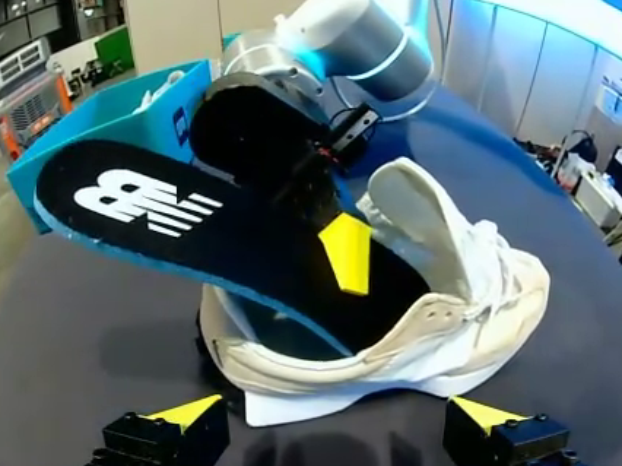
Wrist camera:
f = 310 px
1. What's the depth of the insole at [167, 212] in this frame? I need it in meters.
In this image, the depth of the insole at [167, 212] is roughly 0.108m.
2. The spot at [530, 304] vs the spot at [313, 241]: is the first one nearer the camera?
no
3. I need the depth offset of the spot at [171, 116] relative to the spot at [319, 411], please. I need it in meters.
The spot at [171, 116] is more remote from the camera than the spot at [319, 411] by 0.212m.
4. Along the viewing direction, how far away is the spot at [355, 289]? I need it in meters.
The spot at [355, 289] sits 0.150m from the camera.
5. Who's closer to the camera, the spot at [495, 263] or the spot at [408, 351]?
In the comparison between the spot at [495, 263] and the spot at [408, 351], the closer to the camera is the spot at [408, 351].
6. What is the direct line distance between the spot at [530, 304] and the insole at [167, 212]? I need it in meters.
The actual distance between the spot at [530, 304] and the insole at [167, 212] is close to 0.247m.
